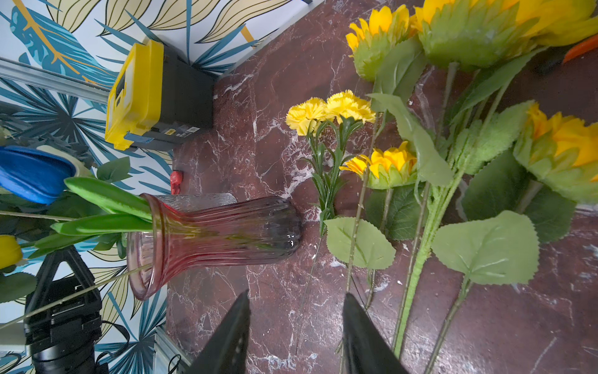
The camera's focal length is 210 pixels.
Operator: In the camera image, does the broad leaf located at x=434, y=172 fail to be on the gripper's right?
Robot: no
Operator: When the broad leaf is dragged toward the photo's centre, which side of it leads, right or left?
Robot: left
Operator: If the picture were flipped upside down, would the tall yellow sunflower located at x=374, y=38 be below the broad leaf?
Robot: yes
